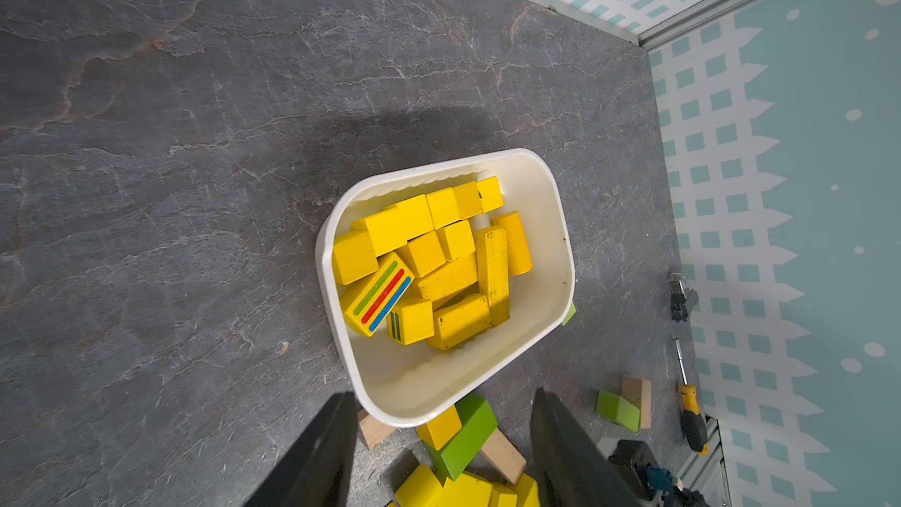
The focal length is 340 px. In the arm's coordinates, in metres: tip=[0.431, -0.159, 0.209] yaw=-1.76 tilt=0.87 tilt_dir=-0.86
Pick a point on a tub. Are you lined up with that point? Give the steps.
Tub: pixel (450, 277)
Where the gripper would land if lowered straight down: (284, 334)
Offset right in the picture ≈ 0.136 m
Offset up in the picture ≈ 0.038 m
Picture right, in the arm's axes = (cos(yaw), sin(yaw)) = (cos(-1.76), sin(-1.76)) = (-0.188, -0.982)
Picture up, in the arm's axes = (-sin(yaw), cos(yaw)) = (0.982, -0.188)
Move = offset right * picture right + offset up * picture up = 0.136 * (-0.188, -0.982) + 0.038 * (0.982, -0.188) = (0.012, -0.141) m
Target = tip + move = (0.431, -0.159) + (0.012, -0.141) = (0.443, -0.300) m
Distance to move = sqrt(0.012^2 + (-0.141)^2) = 0.142 m
Lined up (within 0.02 m)? 0.142 >= 0.02, so no
